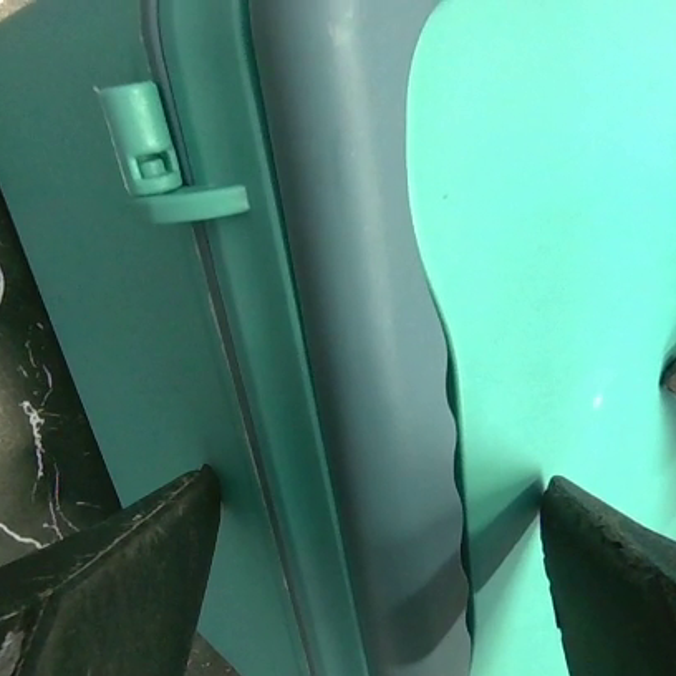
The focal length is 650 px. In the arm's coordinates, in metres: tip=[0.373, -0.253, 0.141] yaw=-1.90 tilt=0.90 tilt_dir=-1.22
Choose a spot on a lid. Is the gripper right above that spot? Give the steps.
Lid: at (577, 249)
Going straight down, the gripper lands at: (374, 484)
Gap right in the picture ≈ 0.027 m
Gap up in the picture ≈ 0.054 m
Picture right, in the arm's axes = (cos(yaw), sin(yaw)) = (cos(-1.90), sin(-1.90)) = (-0.323, -0.946)
Picture up, in the arm's axes = (-sin(yaw), cos(yaw)) = (0.946, -0.323)
Move = gap right × picture right + gap up × picture up = 0.027 × (-0.323, -0.946) + 0.054 × (0.946, -0.323) = (0.042, -0.043) m
New position = tip + move = (0.373, -0.253) + (0.042, -0.043) = (0.415, -0.296) m
Distance to move = √(0.042² + (-0.043)²) = 0.060 m
Lined up (within 0.02 m)? 0.060 ≥ 0.02, so no
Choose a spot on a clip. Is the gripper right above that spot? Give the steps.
Clip: at (154, 158)
Going straight down, the gripper lands at: (374, 484)
Gap right in the picture ≈ -0.045 m
Gap up in the picture ≈ 0.070 m
Picture right, in the arm's axes = (cos(yaw), sin(yaw)) = (cos(-1.90), sin(-1.90)) = (-0.323, -0.946)
Picture up, in the arm's axes = (-sin(yaw), cos(yaw)) = (0.946, -0.323)
Move = gap right × picture right + gap up × picture up = -0.045 × (-0.323, -0.946) + 0.070 × (0.946, -0.323) = (0.081, 0.020) m
New position = tip + move = (0.373, -0.253) + (0.081, 0.020) = (0.454, -0.233) m
Distance to move = √(0.081² + 0.020²) = 0.083 m
Lined up (within 0.02 m)? 0.083 ≥ 0.02, so no
